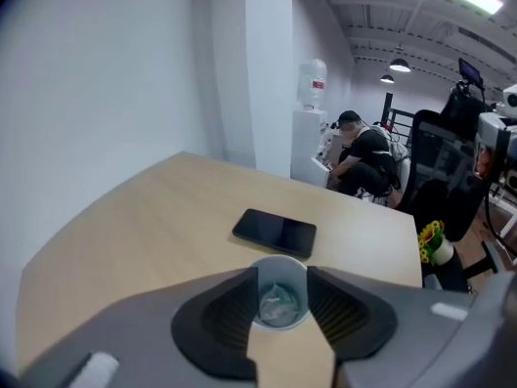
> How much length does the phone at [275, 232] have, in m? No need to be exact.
0.16 m.
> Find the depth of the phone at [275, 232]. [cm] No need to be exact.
29 cm.
